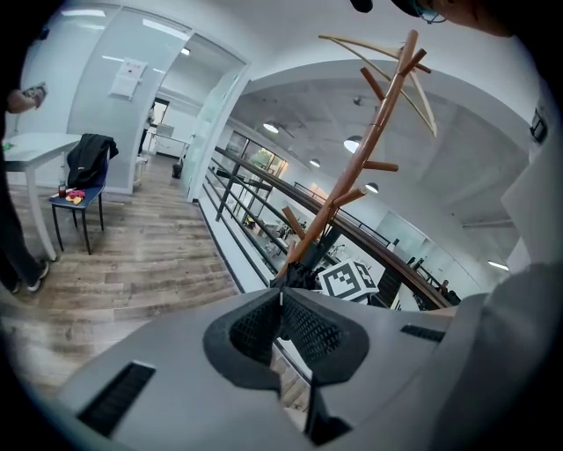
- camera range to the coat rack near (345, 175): 0.3 m
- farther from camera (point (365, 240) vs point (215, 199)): Point (215, 199)
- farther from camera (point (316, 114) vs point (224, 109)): Point (316, 114)
